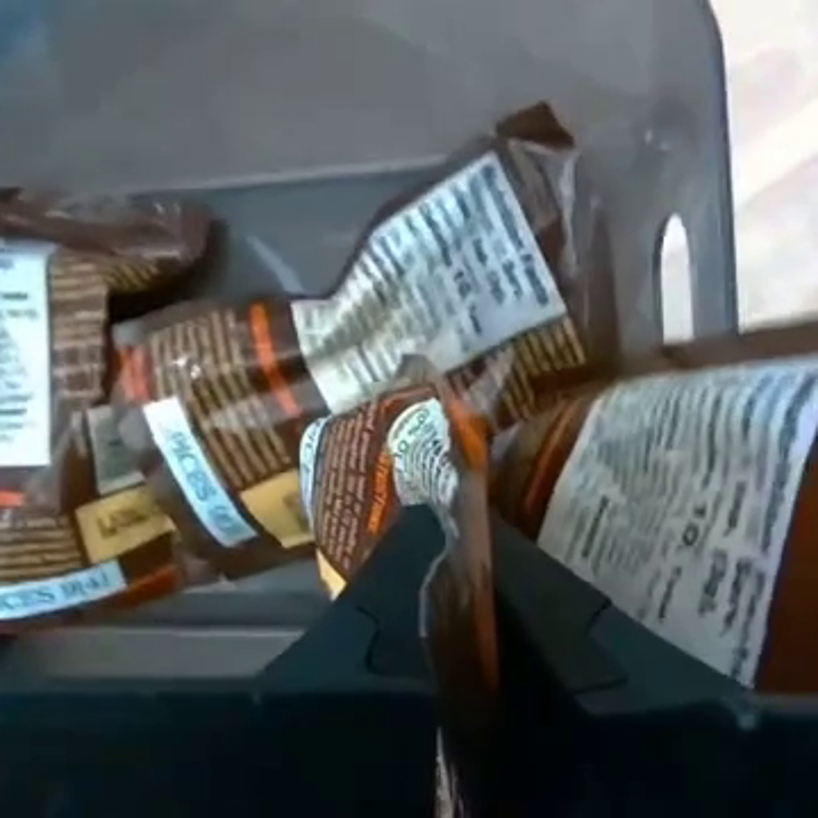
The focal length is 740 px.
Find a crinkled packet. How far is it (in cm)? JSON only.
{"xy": [48, 532], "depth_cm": 17.4}
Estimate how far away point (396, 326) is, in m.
0.163
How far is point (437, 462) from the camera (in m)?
0.107
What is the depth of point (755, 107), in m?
0.180
